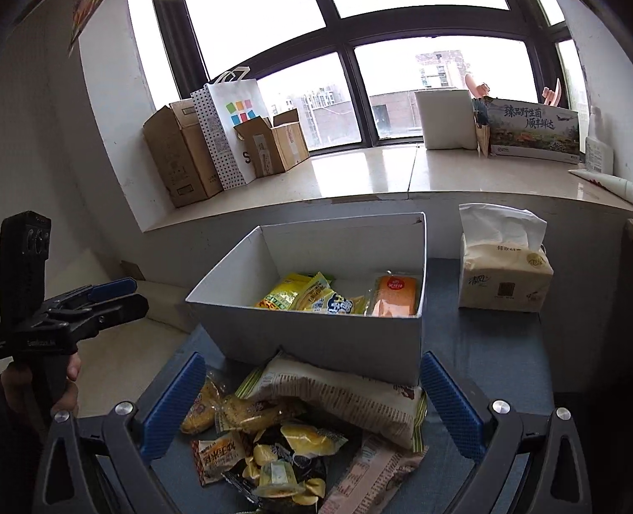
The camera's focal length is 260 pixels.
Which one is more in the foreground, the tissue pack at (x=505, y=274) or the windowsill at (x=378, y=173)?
tissue pack
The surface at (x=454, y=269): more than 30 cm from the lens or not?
Yep.
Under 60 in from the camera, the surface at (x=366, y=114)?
Yep.
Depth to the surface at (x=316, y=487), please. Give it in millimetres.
161
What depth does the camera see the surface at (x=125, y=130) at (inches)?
27
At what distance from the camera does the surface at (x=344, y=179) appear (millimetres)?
560
